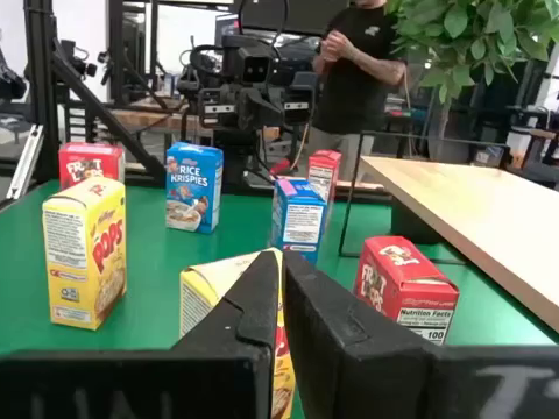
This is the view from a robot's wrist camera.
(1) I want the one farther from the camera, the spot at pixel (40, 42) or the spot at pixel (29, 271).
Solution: the spot at pixel (40, 42)
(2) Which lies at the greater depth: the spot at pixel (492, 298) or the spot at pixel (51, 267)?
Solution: the spot at pixel (492, 298)
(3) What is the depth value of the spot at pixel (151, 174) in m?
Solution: 0.791 m
